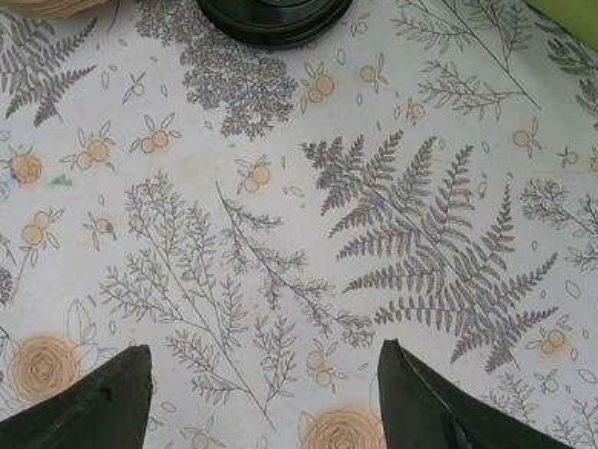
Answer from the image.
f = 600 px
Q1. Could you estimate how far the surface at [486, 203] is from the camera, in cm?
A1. About 32.5cm.

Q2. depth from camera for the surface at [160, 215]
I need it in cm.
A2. Somewhere near 33.5cm.

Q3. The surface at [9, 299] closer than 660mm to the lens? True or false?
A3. true

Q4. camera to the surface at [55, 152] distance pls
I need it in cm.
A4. Roughly 34.4cm from the viewpoint.

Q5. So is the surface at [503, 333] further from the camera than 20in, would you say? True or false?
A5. false

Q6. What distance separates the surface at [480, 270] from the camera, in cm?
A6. Roughly 32.0cm from the viewpoint.

